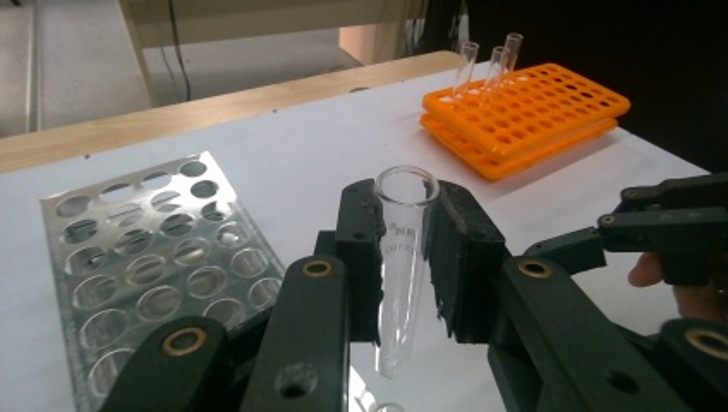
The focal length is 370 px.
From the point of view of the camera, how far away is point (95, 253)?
0.197 m

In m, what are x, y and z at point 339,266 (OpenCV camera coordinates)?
(-0.005, 0.012, 0.074)

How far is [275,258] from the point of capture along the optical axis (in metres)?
0.205

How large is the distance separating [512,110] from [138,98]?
5.893 ft

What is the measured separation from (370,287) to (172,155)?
0.355 meters

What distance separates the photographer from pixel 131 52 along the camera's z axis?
2037 mm

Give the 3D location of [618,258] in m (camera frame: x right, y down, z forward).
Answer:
(0.225, 0.047, 0.323)

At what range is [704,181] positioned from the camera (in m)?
0.176

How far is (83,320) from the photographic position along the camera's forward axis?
17.0 cm

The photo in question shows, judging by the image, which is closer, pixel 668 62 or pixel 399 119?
pixel 399 119

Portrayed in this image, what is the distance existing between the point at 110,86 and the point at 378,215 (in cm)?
212.8

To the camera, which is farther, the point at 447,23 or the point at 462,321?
the point at 447,23

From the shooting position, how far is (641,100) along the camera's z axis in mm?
910

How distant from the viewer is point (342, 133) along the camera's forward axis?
1.407 feet

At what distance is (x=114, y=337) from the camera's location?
16.5cm

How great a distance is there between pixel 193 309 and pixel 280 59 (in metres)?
2.167

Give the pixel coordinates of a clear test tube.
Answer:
(402,258)

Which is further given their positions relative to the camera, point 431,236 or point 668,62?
point 668,62
